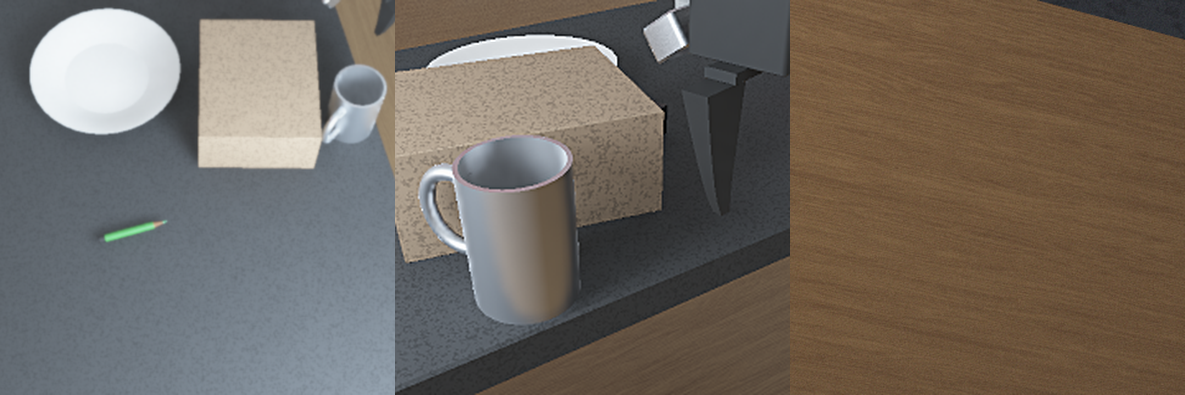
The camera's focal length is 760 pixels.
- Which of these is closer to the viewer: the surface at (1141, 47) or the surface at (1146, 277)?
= surface at (1141, 47)
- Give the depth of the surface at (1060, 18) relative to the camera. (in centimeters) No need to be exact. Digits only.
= 80
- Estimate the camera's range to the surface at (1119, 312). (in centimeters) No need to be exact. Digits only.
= 107
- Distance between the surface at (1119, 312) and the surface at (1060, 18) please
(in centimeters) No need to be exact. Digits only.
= 45
